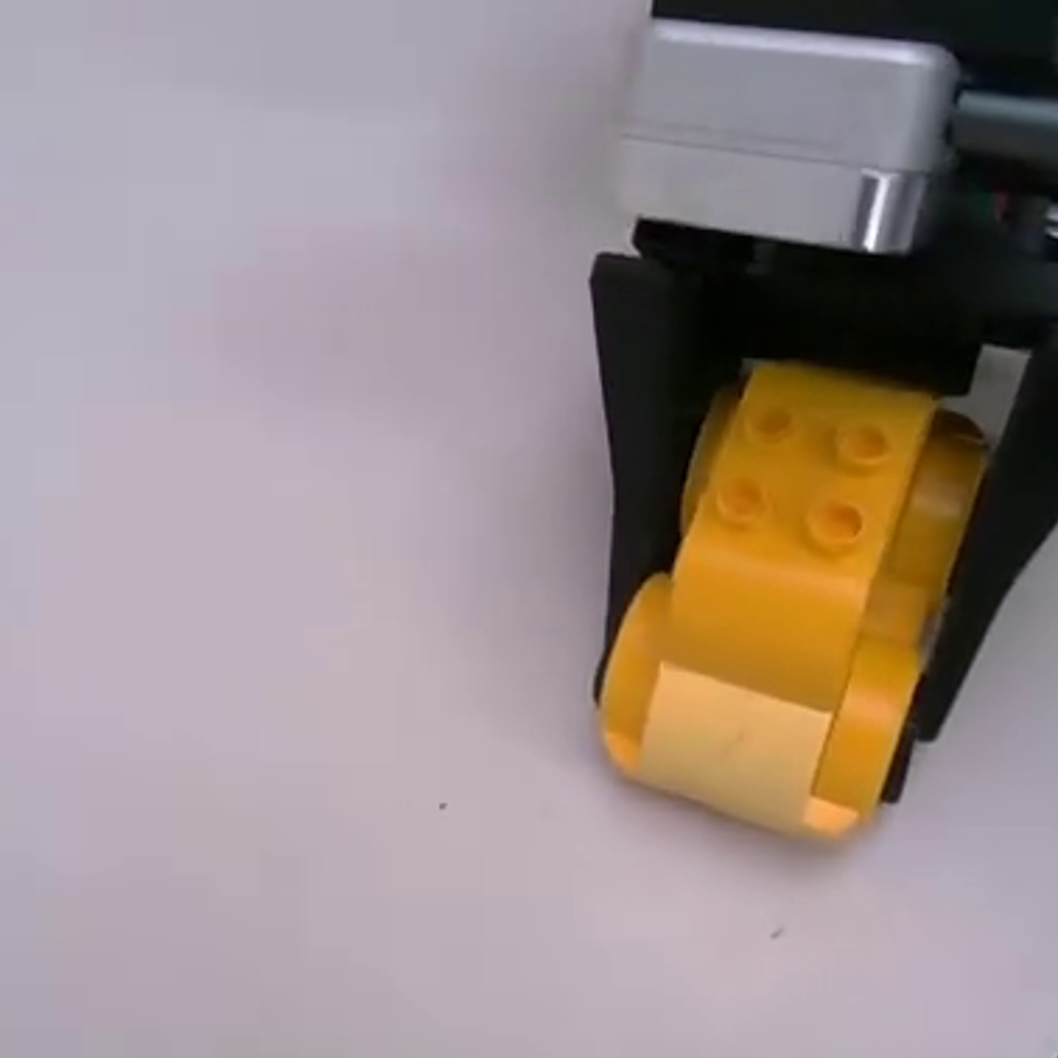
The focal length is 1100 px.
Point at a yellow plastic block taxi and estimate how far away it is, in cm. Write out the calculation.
Pixel: (779, 575)
Edges: (721, 812), (854, 376)
Size in pixels = sqrt((854 - 721)**2 + (812 - 376)**2) = 456 px
Actual size ~ 8.3 cm
Distance from the camera = focal length * actual size / size in pixels = 1100 * 8.3 / 456 = 20.0 cm
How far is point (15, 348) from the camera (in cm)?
31.4
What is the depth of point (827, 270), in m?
0.183
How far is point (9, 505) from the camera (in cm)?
29.3
